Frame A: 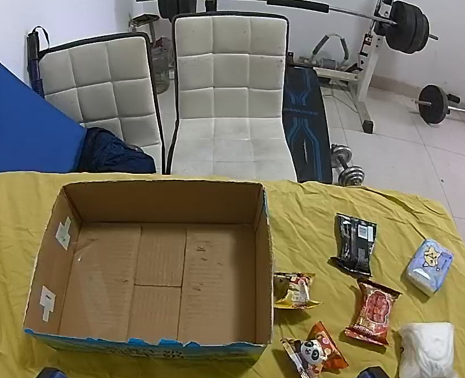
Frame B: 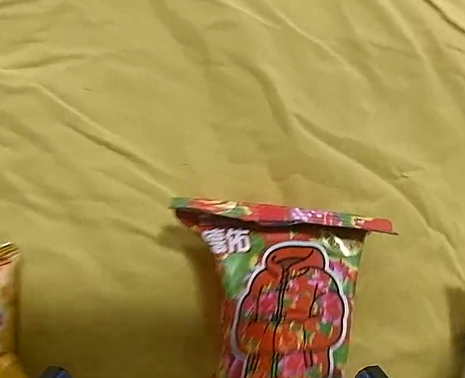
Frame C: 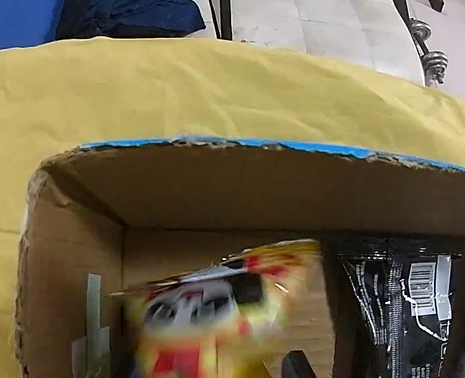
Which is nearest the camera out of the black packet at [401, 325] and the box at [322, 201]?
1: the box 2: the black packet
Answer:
1
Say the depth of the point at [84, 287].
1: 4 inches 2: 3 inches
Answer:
1
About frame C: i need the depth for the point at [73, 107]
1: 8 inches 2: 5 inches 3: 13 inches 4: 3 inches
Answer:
1
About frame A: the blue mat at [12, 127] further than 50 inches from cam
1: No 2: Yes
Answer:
1
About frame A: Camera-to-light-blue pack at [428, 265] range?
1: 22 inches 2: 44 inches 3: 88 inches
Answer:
1
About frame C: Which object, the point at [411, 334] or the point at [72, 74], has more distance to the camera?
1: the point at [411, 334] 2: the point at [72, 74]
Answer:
2
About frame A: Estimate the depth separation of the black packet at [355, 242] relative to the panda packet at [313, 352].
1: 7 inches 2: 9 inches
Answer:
1
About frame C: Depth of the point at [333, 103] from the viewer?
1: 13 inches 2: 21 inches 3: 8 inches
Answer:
3
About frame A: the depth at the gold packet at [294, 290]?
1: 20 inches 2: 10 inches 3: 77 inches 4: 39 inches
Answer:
1
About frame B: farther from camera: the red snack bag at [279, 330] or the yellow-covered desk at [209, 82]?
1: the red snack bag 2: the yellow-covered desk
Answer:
2
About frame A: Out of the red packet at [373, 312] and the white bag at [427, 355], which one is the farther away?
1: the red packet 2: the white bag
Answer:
1
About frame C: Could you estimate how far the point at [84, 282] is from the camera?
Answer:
4 inches
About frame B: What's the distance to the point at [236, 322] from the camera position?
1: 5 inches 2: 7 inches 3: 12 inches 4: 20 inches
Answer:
1
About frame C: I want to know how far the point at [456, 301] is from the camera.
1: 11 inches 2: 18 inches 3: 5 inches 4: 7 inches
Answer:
4
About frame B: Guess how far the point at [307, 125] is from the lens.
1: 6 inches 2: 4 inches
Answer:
1
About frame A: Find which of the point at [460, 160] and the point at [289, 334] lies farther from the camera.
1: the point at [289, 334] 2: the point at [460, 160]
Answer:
2
